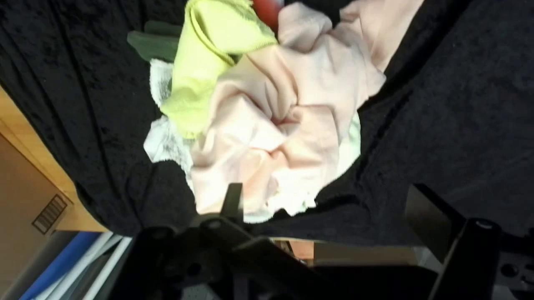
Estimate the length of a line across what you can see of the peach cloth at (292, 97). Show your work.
Actual span ≈ 13.5 cm
Endpoints: (232, 67), (349, 125)
Span in the image = √((349 − 232)² + (125 − 67)²) = 131 px
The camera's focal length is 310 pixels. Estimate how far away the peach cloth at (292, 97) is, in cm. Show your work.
Distance = focal length × actual span / span in the image = 310 × 13.5 / 131 = 31.9 cm
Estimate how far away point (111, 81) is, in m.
0.442
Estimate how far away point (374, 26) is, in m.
0.322
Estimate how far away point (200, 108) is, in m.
0.329
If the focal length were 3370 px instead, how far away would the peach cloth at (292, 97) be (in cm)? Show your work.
Distance = focal length × actual span / span in the image = 3370 × 13.5 / 131 = 347.3 cm
